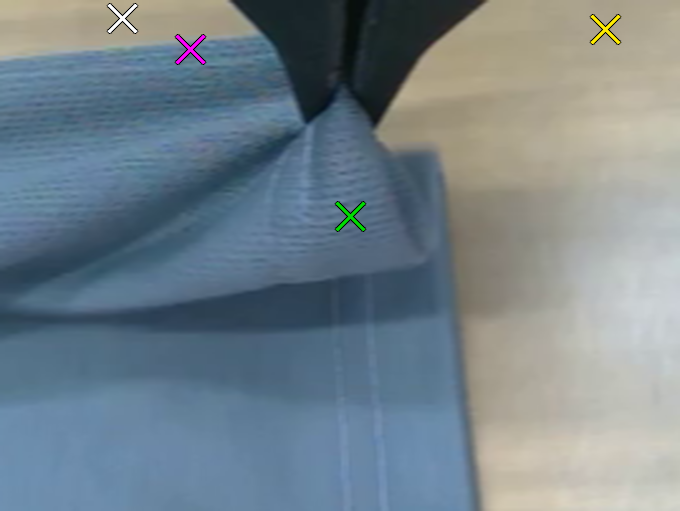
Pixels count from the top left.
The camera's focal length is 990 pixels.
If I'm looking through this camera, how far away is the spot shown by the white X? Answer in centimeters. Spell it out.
Twenty-one centimetres
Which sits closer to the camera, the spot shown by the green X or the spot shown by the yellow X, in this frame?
The spot shown by the green X
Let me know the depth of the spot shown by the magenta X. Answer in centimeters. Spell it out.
Sixteen centimetres
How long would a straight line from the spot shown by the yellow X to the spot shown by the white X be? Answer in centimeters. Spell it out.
Ten centimetres
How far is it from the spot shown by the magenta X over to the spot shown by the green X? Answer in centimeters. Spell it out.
Four centimetres
